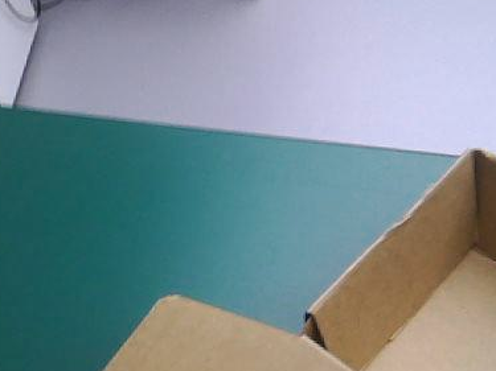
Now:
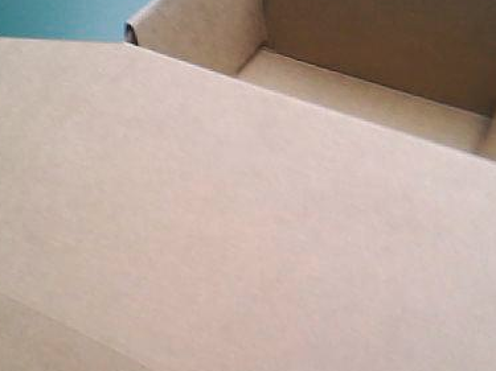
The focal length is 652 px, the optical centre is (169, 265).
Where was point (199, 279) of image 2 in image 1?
out of view
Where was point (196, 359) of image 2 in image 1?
out of view
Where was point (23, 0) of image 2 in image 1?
[225, 161]
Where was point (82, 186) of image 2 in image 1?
out of view
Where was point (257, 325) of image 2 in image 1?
out of view
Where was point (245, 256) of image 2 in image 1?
out of view
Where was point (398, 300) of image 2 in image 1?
out of view
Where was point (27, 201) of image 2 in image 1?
out of view
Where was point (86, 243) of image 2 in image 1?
out of view
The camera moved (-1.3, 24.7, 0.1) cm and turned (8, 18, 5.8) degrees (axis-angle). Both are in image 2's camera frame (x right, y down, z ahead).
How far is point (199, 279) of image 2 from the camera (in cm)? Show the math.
Match in image 1: out of view, so can't triangulate
Estimated depth ≈ 34.6 cm
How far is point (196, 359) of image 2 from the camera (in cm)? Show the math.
Match in image 1: out of view, so can't triangulate
Estimated depth ≈ 32.9 cm
